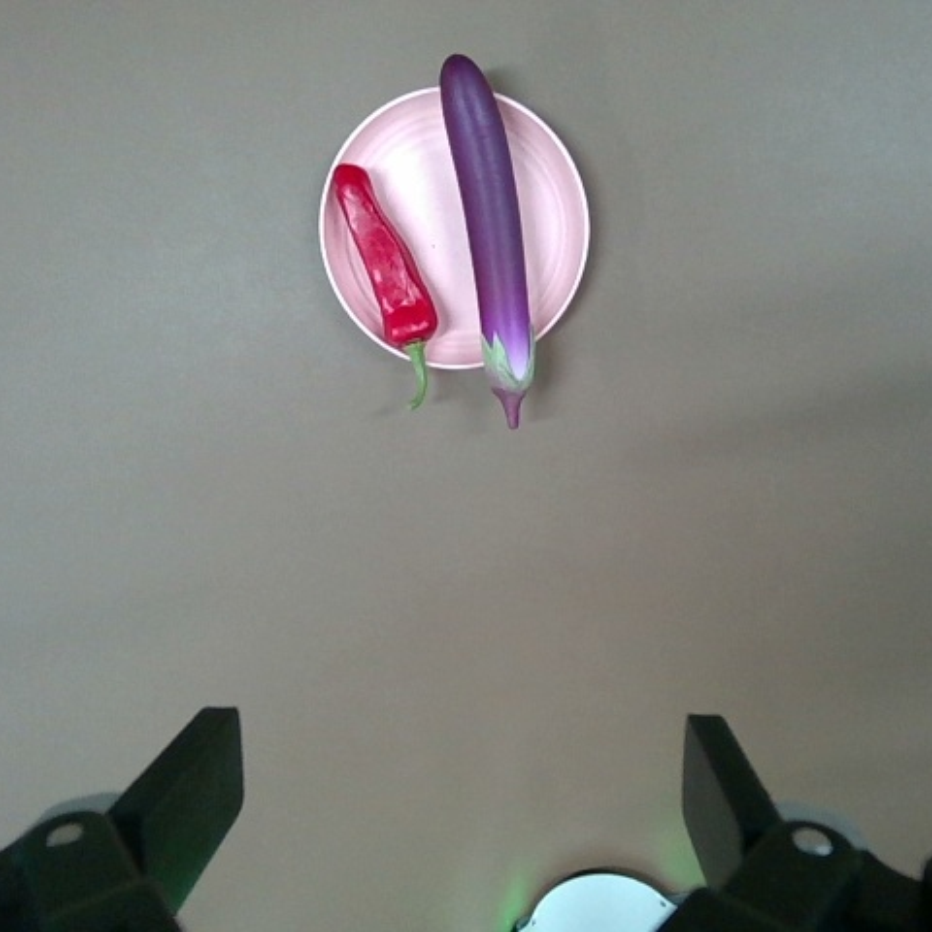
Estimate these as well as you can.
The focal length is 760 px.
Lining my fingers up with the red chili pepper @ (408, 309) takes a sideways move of 6.5 centimeters to the left.
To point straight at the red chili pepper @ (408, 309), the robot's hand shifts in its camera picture up.
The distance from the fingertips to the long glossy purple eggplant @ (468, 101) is 44.5 centimeters.
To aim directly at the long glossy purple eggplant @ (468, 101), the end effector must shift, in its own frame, up.
